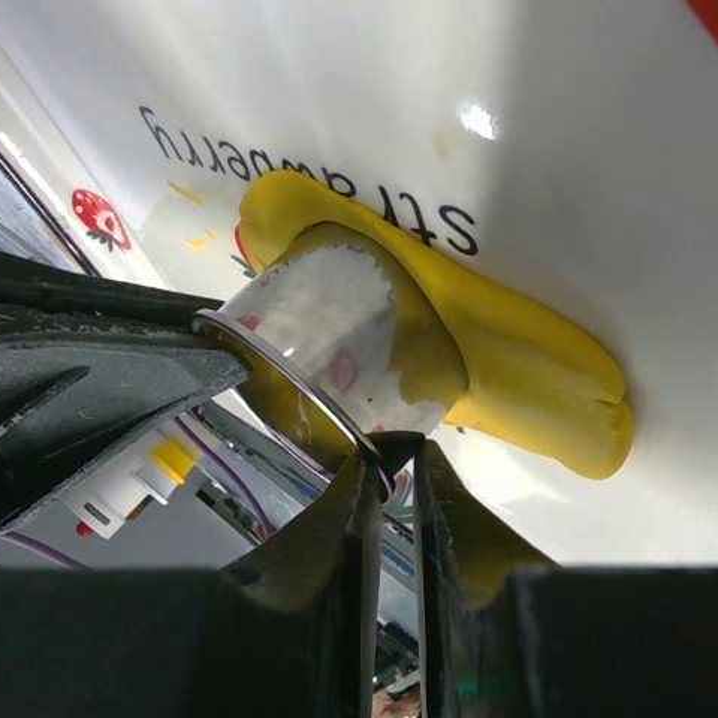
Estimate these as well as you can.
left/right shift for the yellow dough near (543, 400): right 3 cm
